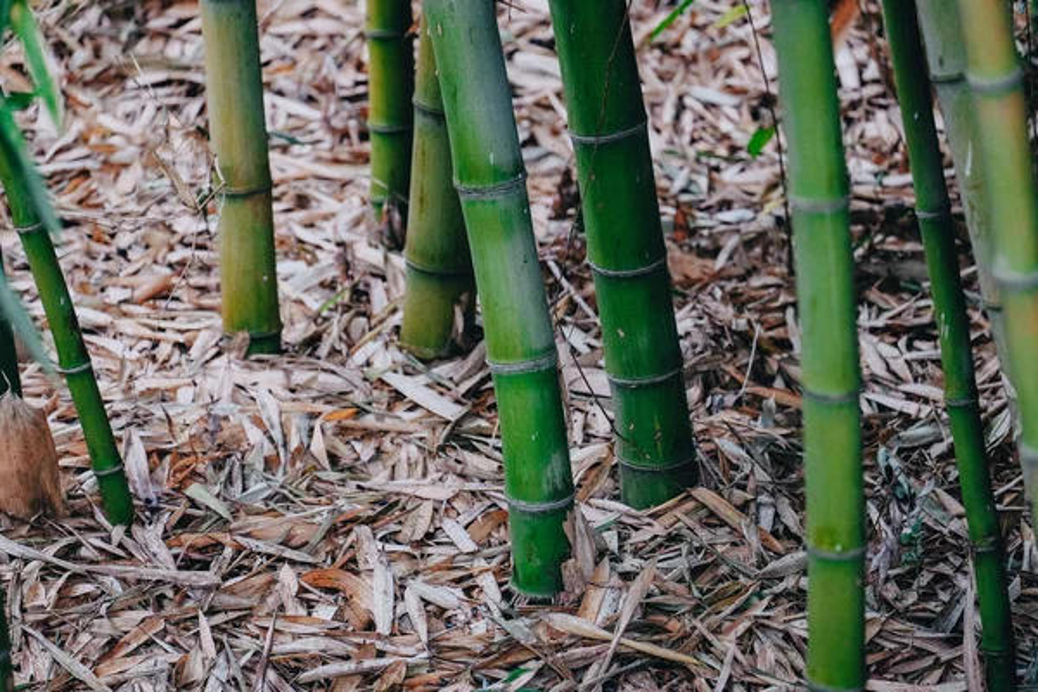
Tell me the distance from the viewpoint to pixel (623, 172). Roughly is fine.
2.4 m
Of the bamboo node seen at (628, 272) and pixel (737, 215), is the latter farther from the camera? (yes/no)
Yes
In this image, which is closer: pixel (32, 570) or pixel (692, 189)?
Pixel (32, 570)
Distance from pixel (692, 189) to the bamboo node seen at (628, 272)? Roughly is fine.
1.1 m
Straight-line distance, pixel (737, 215) to pixel (32, 570)? Roughly is fine.
1.4 m
